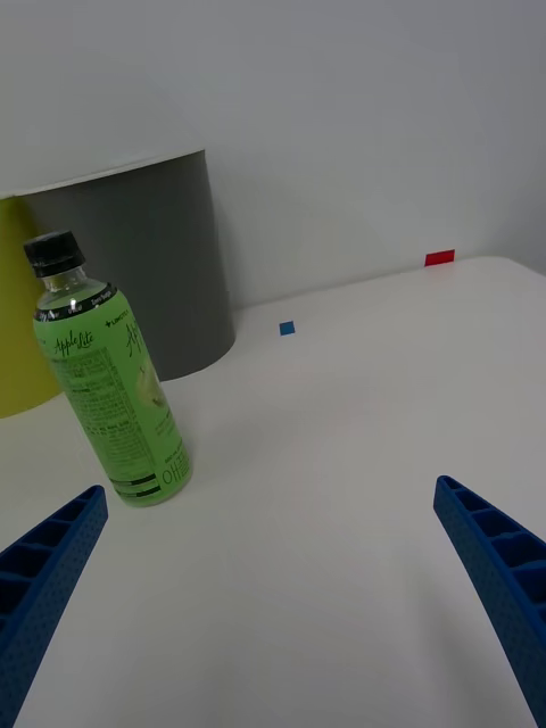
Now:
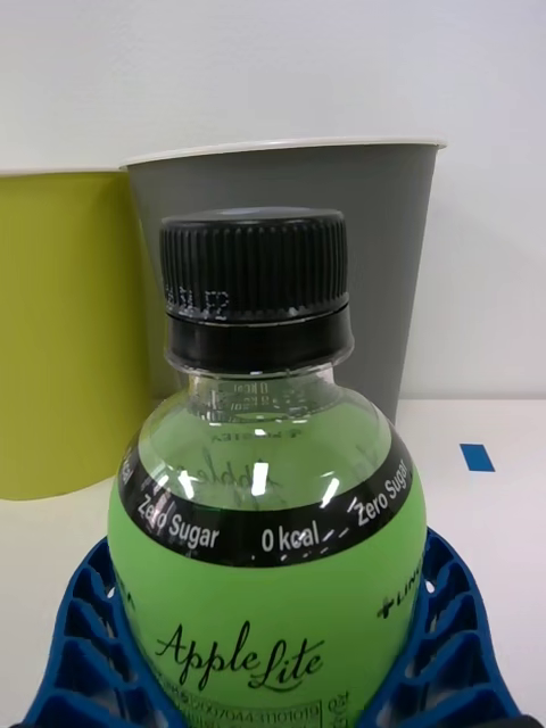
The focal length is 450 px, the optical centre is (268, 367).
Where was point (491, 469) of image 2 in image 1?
[293, 331]
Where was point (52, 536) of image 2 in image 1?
[32, 425]
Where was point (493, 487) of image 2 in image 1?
[291, 340]
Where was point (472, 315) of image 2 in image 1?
[278, 240]
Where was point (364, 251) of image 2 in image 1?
[166, 219]
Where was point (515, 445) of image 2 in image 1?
[311, 316]
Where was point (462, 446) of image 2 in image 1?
[280, 324]
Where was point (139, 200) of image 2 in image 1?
[33, 212]
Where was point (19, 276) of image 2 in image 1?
out of view
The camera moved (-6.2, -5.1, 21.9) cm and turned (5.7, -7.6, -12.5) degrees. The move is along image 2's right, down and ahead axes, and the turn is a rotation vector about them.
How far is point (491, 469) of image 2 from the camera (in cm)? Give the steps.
In image 1: (293, 331)
Lens distortion: small
Without the rotation = (293, 331) rotated by (-5.7, 7.6, 12.5) degrees = (356, 388)
Disparity in x = 356 - 491 = -135 px
Pixels from centre = 356 - 268 = 88 px
Depth = (focal length * move right - pixels from centre * move ahead) / disparity = (450 * (-6.2) - 88 * 21.9) / (-135) = (-2790 - 1927.2) / (-135) = -4717.2 / (-135) = 34.9 cm
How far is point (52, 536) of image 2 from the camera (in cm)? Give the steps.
In image 1: (32, 425)
Lens distortion: small
Without the rotation = (32, 425) rotated by (-5.7, 7.6, 12.5) degrees = (90, 422)
Disparity in y = 422 - 536 = -114 px
Pixels from centre = 422 - 367 = 55 px
Depth = (focal length * move down - pixels from centre * move ahead) / disparity = (450 * (-5.1) - 55 * 21.9) / (-114) = (-2295 - 1204.5) / (-114) = -3499.5 / (-114) = 30.7 cm
